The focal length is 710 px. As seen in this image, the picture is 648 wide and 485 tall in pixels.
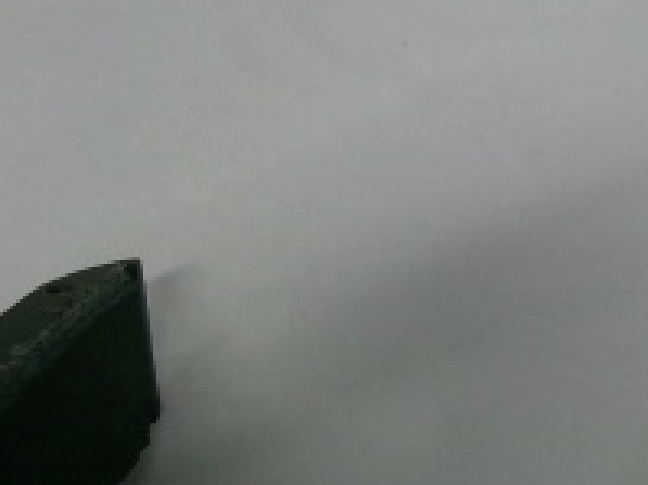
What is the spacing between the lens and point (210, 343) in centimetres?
11.0

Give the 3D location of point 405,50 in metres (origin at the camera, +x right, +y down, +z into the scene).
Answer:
(0.015, -0.035, 0.129)

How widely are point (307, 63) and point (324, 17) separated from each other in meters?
0.011

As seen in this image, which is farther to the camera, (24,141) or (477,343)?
(24,141)

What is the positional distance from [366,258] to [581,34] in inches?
2.35

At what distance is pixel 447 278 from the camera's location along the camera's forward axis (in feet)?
0.357

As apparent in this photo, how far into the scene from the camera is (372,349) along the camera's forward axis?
4.16 inches

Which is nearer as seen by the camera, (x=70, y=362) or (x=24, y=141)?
(x=70, y=362)

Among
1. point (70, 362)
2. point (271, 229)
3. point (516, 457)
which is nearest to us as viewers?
point (70, 362)

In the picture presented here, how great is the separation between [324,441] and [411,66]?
6.8 centimetres

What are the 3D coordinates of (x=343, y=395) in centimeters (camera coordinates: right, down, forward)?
(0.3, 2.2, 10.3)

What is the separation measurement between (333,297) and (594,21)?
7.2 centimetres

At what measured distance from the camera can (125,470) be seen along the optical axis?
8.8 centimetres

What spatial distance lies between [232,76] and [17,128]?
0.038 metres

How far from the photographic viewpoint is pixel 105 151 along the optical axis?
0.128 m

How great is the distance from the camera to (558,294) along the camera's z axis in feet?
0.345

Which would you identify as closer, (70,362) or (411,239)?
(70,362)

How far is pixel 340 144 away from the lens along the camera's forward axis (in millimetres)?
122

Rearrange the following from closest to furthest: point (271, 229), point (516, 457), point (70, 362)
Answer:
point (70, 362) < point (516, 457) < point (271, 229)

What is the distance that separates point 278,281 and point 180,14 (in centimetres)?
6.0

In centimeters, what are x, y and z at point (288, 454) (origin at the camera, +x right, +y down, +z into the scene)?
(-0.5, 3.0, 10.1)

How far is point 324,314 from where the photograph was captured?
0.109 m

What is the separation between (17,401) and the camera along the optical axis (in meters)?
0.067
